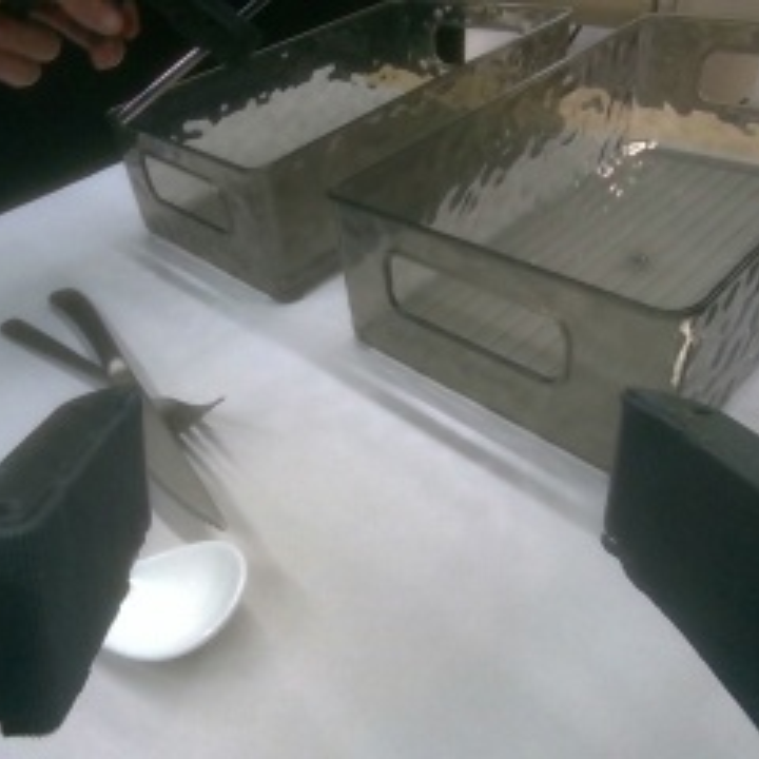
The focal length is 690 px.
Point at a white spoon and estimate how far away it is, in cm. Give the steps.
Position in the image: (188, 580)
Edges: (156, 659), (202, 541)
Size in pixels = √((202 - 156)² + (659 - 541)²) = 127 px
True size ≈ 4.1 cm
Depth = focal length · true size / size in pixels = 690 · 4.1 / 127 = 22.3 cm
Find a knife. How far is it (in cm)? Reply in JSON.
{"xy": [175, 472], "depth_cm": 26.1}
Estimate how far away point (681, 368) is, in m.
0.20
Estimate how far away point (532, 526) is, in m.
0.24
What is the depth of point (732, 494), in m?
0.07
